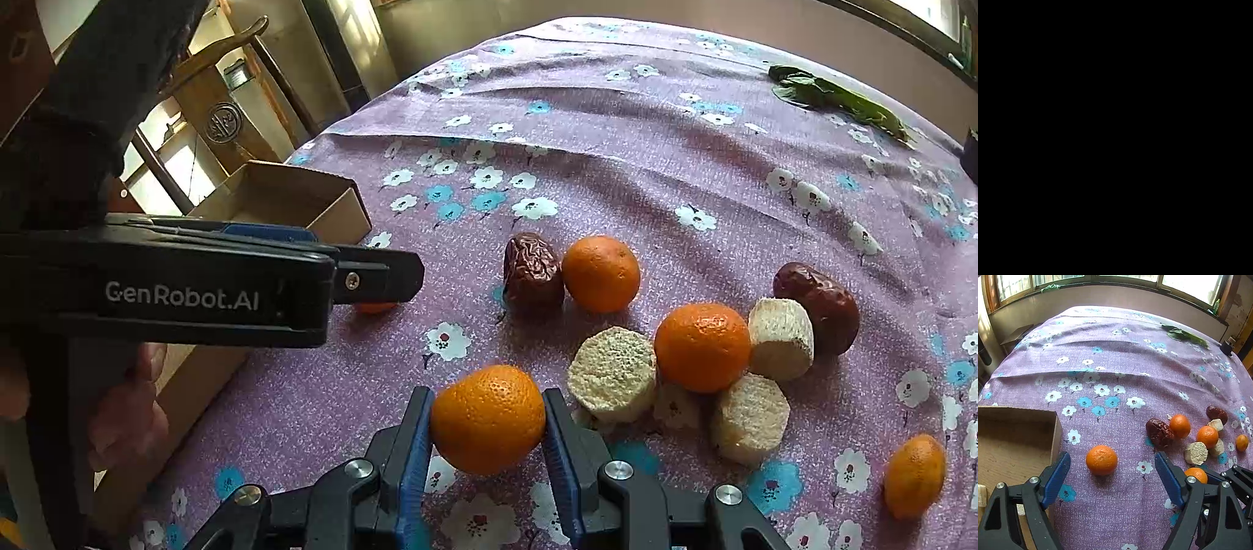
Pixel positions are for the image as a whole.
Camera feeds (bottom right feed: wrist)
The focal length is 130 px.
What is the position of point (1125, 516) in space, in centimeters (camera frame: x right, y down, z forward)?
(1.3, 12.2, 11.7)

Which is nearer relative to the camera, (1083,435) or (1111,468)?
(1111,468)

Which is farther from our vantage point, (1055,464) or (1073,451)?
(1073,451)

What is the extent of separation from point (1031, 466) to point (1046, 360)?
8.41 inches

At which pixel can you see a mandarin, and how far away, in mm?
(1101, 460), 128 mm

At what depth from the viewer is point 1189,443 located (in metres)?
0.172

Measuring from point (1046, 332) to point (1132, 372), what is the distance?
28.7 centimetres

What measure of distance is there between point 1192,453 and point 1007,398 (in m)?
0.317

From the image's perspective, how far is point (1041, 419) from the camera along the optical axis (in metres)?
0.147

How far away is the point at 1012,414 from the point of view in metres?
0.136

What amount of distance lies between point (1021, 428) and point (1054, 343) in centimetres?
23.5

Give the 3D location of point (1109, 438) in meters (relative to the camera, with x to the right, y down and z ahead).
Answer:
(-0.008, 0.033, 0.167)

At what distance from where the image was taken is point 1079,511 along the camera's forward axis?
11.5cm

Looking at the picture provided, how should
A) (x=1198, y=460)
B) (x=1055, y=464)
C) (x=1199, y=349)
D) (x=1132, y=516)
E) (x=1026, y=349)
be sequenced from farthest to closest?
(x=1199, y=349), (x=1026, y=349), (x=1198, y=460), (x=1132, y=516), (x=1055, y=464)

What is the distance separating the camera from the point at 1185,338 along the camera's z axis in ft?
1.169

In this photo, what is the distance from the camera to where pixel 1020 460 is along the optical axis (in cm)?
12.9

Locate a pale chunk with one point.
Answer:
(978, 495)

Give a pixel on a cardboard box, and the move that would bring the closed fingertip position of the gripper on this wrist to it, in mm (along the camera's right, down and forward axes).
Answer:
[1007, 414], offset (-150, -39, 8)

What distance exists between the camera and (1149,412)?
0.189 metres

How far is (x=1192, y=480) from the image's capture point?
0.068 metres
